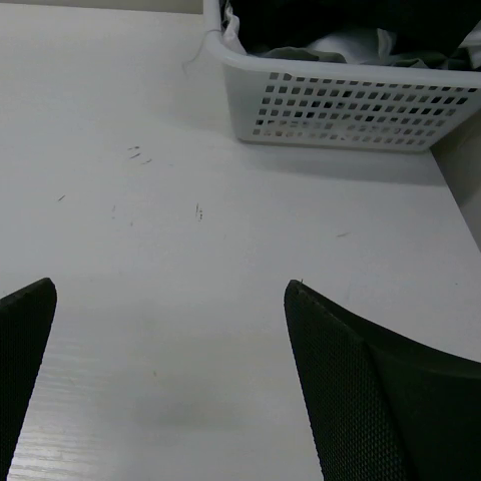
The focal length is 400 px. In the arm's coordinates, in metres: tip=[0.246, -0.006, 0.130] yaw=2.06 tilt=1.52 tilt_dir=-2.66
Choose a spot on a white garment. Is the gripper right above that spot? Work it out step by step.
White garment: at (346, 45)
Going straight down, the gripper lands at: (171, 384)
Gap right in the picture ≈ 0.140 m
Gap up in the picture ≈ 0.245 m
Picture right, in the arm's axes = (cos(yaw), sin(yaw)) = (cos(2.06), sin(2.06)) = (-0.470, 0.883)
Picture up, in the arm's axes = (-sin(yaw), cos(yaw)) = (-0.883, -0.470)
Move = gap right × picture right + gap up × picture up = 0.140 × (-0.470, 0.883) + 0.245 × (-0.883, -0.470) = (-0.282, 0.008) m
Goal = tip + move = (0.246, -0.006) + (-0.282, 0.008) = (-0.036, 0.002) m
Length of the move = √((-0.282)² + 0.008²) = 0.282 m
Lined up (within 0.02 m)? 0.282 ≥ 0.02, so no
